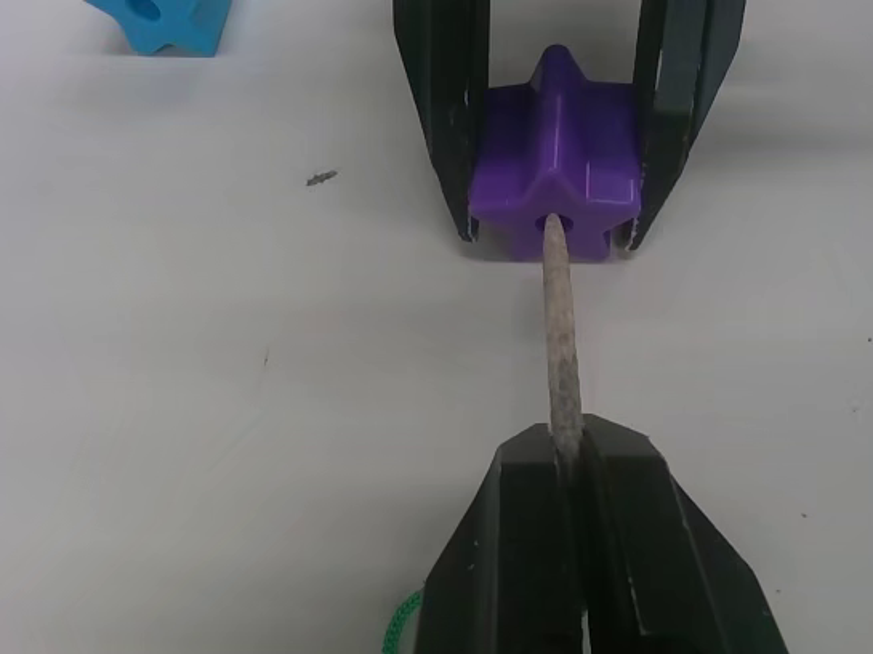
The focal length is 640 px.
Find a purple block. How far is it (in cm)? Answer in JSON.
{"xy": [558, 153], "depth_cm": 11.2}
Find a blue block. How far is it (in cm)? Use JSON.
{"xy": [201, 32], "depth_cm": 16.0}
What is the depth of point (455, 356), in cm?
12.8
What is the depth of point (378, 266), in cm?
13.8
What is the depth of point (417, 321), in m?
0.132
